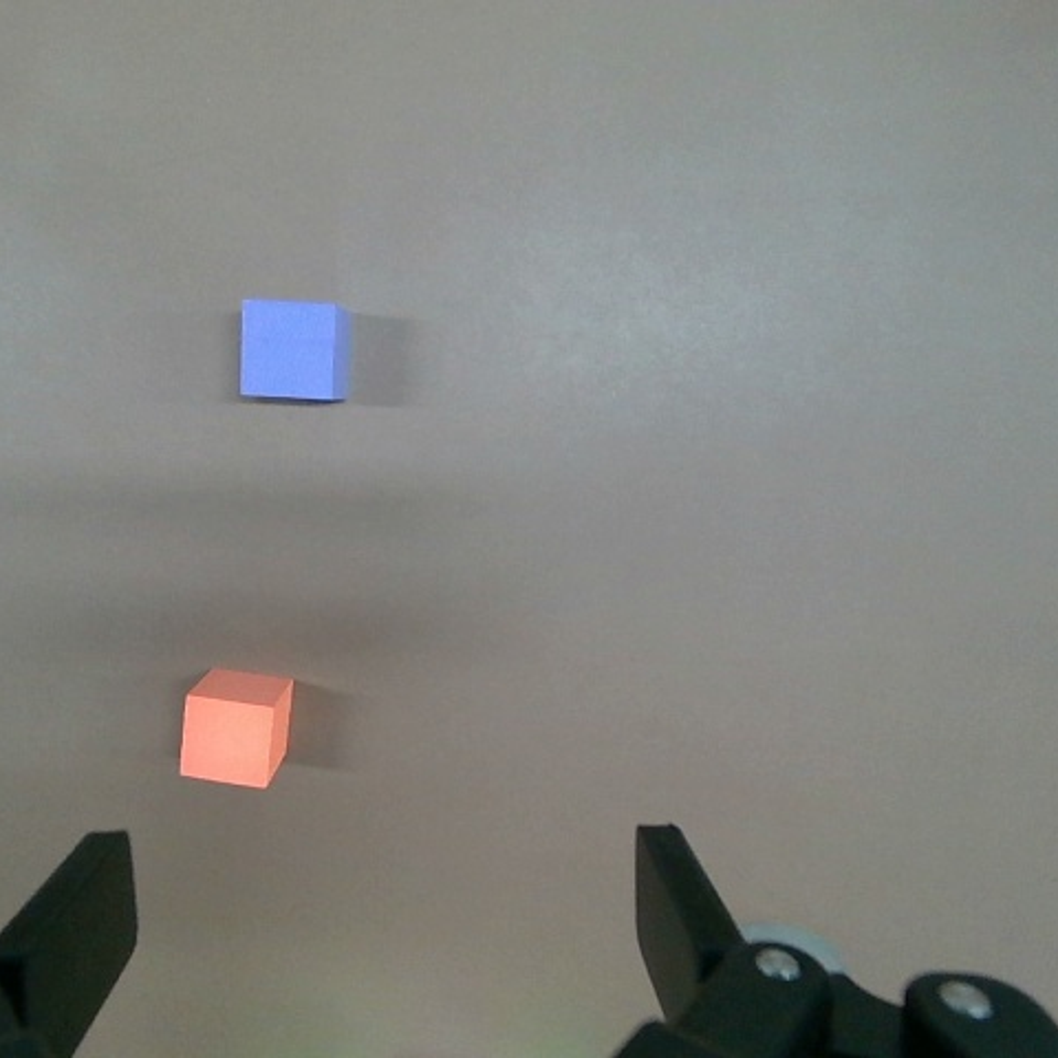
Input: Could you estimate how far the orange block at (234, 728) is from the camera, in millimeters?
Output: 582 mm
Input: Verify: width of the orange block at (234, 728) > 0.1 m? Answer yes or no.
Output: No
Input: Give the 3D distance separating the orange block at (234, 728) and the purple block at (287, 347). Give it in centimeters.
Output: 25.9 cm
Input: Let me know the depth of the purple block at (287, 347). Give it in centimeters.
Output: 53.5 cm
